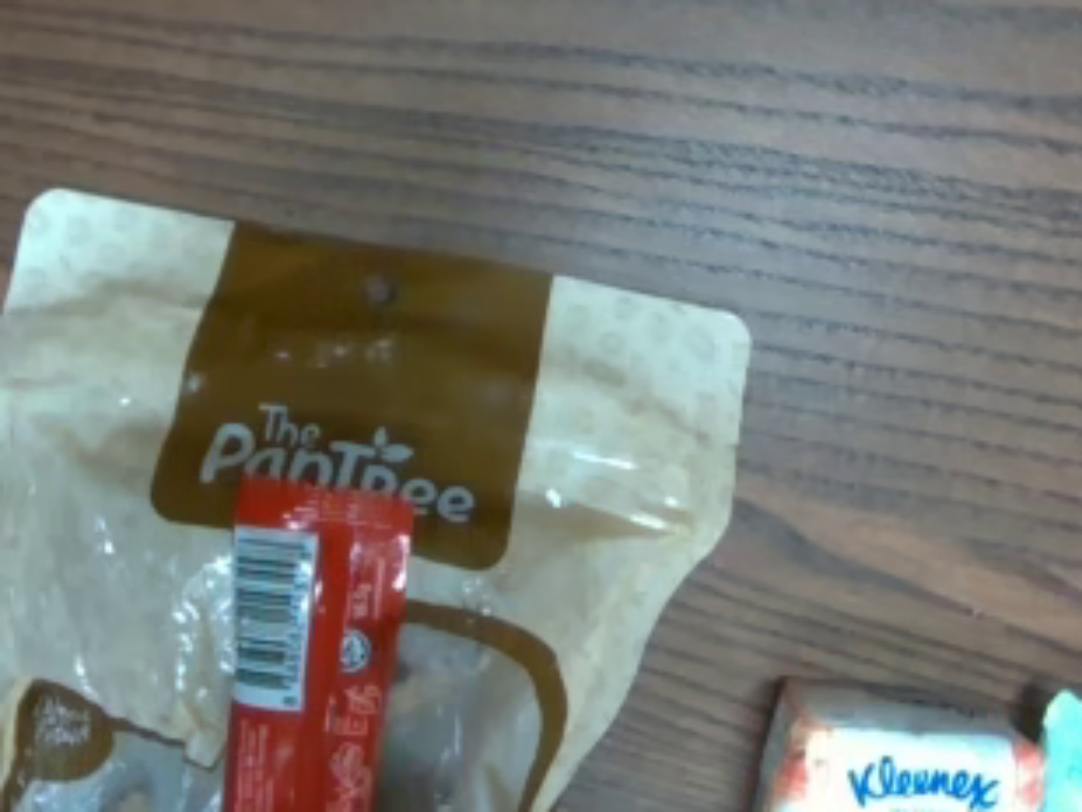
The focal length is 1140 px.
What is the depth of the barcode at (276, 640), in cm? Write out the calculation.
Physical size ≈ 3.3 cm
Endpoints: (276, 530), (276, 708)
Size in the image = 708 − 530 = 178 px
Depth = focal length × physical size ÷ size in the image = 1140 × 3.3 ÷ 178 = 21.1 cm
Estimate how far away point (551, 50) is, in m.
0.245
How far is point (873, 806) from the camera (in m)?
0.224
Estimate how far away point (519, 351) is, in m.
0.233
